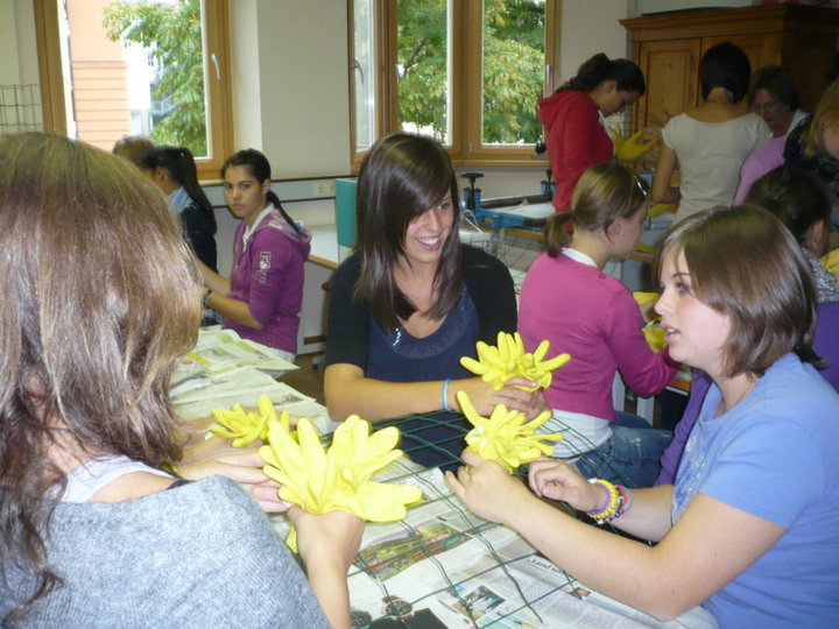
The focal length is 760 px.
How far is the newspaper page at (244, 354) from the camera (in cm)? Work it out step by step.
Opposite edges: (200, 330), (296, 369)
Real size ~ 30.1 cm
Size in the image = sqrt((296 - 200)**2 + (369 - 330)**2) = 104 px
Distance from the camera = focal length * real size / size in the image = 760 * 30.1 / 104 = 220.0 cm
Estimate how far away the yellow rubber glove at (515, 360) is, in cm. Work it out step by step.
Opposite edges: (460, 359), (570, 358)
Real size ~ 18.6 cm
Size in the image = sqrt((570 - 460)**2 + (359 - 358)**2) = 110 px
Distance from the camera = focal length * real size / size in the image = 760 * 18.6 / 110 = 128.5 cm
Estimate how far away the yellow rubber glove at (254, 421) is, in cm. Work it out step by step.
Opposite edges: (211, 436), (287, 412)
Real size ~ 12.5 cm
Size in the image = sqrt((287 - 211)**2 + (436 - 412)**2) = 80 px
Distance from the camera = focal length * real size / size in the image = 760 * 12.5 / 80 = 118.8 cm
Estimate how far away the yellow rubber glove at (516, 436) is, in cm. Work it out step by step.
Opposite edges: (462, 413), (562, 436)
Real size ~ 14.4 cm
Size in the image = sqrt((562 - 462)**2 + (436 - 413)**2) = 103 px
Distance from the camera = focal length * real size / size in the image = 760 * 14.4 / 103 = 106.3 cm
